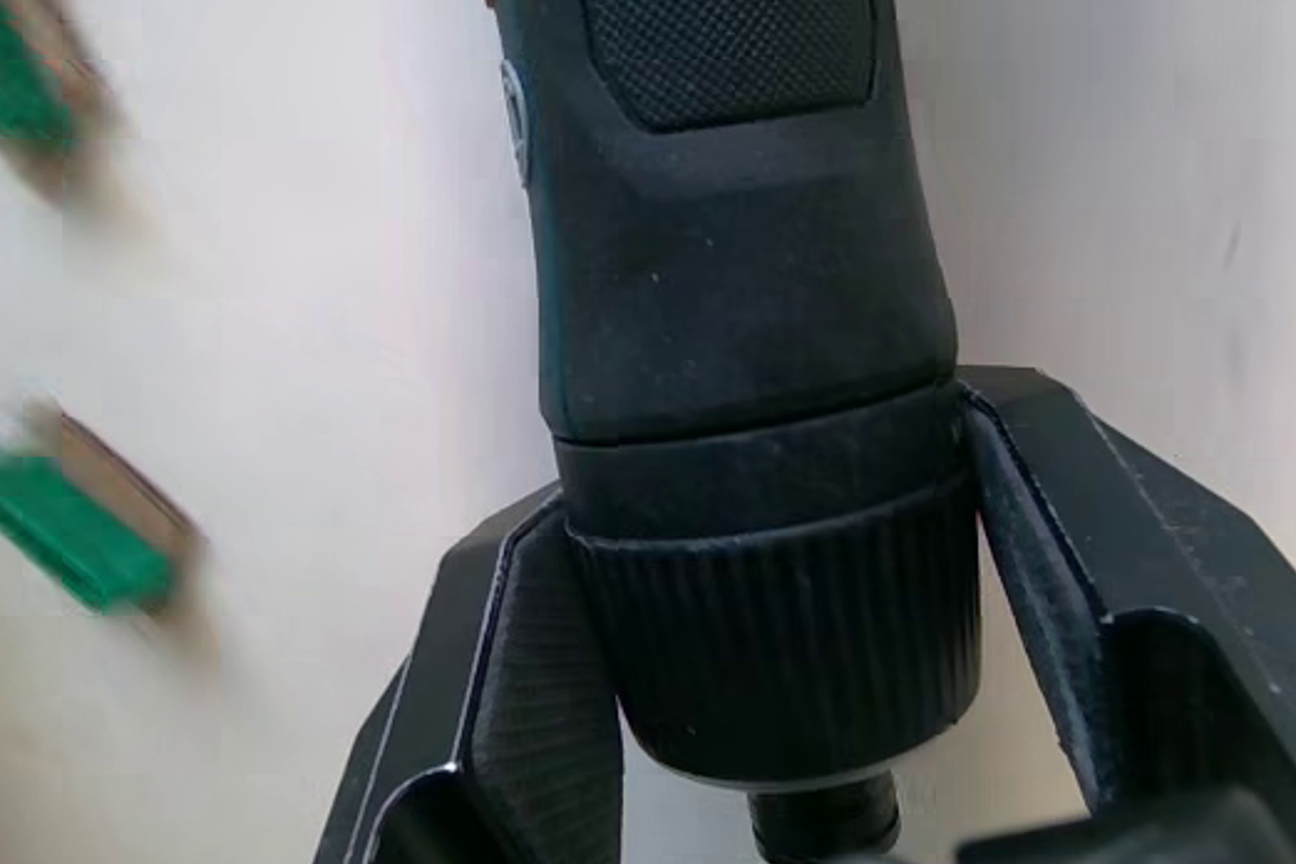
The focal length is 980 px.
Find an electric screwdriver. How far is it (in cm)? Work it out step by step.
Position in the image: (751, 331)
Edges: (542, 360), (947, 299)
Size in the image = √((947 − 542)² + (360 − 299)²) = 410 px
Actual size ≈ 3.3 cm
Distance from the camera = focal length × actual size ÷ size in the image = 980 × 3.3 ÷ 410 = 7.9 cm
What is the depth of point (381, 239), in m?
0.15
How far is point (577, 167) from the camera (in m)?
0.07
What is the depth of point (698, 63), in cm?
7.1
